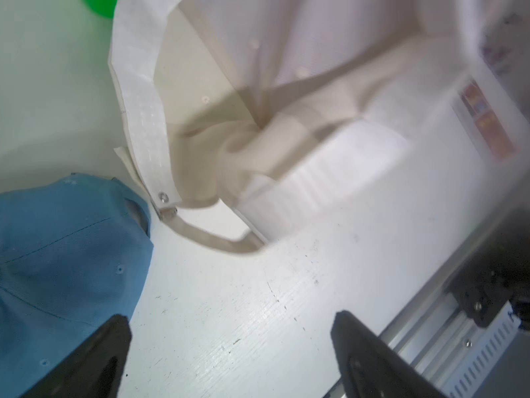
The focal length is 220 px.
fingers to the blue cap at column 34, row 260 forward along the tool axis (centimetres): 5.5
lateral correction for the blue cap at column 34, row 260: left
